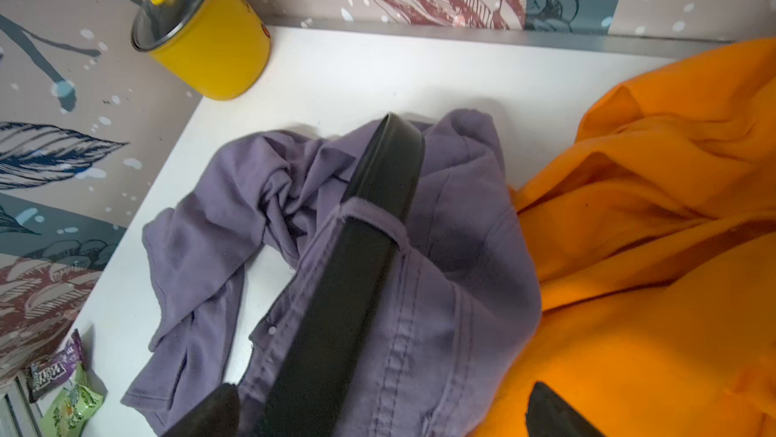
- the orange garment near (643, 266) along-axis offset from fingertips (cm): 9.5
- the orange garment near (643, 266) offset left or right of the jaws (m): 0.165 to the right
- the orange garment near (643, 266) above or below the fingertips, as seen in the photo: above
